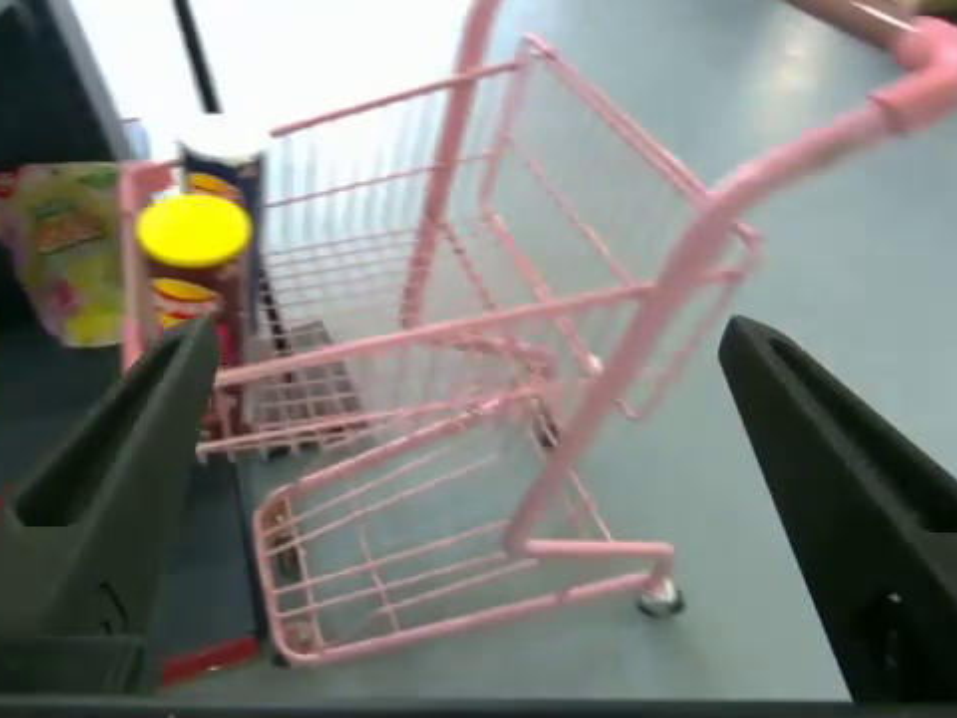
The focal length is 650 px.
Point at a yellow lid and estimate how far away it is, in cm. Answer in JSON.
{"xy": [194, 228], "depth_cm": 41.0}
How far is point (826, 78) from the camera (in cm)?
236.4
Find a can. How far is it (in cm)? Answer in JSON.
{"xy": [226, 140], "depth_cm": 49.7}
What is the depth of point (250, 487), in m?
1.169
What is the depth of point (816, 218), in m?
1.816
